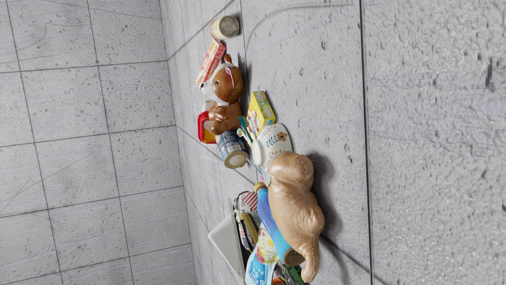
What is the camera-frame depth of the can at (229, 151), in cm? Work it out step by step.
Edges: (226, 130), (240, 167)
Actual span across the view ≈ 11.4 cm
Apparent span = √((240 - 226)² + (167 - 130)²) = 40 px
Focal length ≈ 360 px
Depth = focal length × actual span / apparent span = 360 × 11.4 / 40 = 102.6 cm
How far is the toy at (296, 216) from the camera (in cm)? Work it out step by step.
Edges: (284, 151), (311, 280)
Actual span across the view ≈ 23.6 cm
Apparent span = √((311 - 284)² + (280 - 151)²) = 132 px
Depth = focal length × actual span / apparent span = 360 × 23.6 / 132 = 64.4 cm
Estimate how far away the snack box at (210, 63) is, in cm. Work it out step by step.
Edges: (219, 41), (200, 87)
Actual span across the view ≈ 15.8 cm
Apparent span = √((219 - 200)² + (87 - 41)²) = 50 px
Depth = focal length × actual span / apparent span = 360 × 15.8 / 50 = 113.8 cm
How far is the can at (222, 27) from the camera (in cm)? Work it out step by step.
Edges: (209, 27), (239, 27)
Actual span across the view ≈ 8.3 cm
Apparent span = 239 - 209 = 30 px
Depth = focal length × actual span / apparent span = 360 × 8.3 / 30 = 99.6 cm
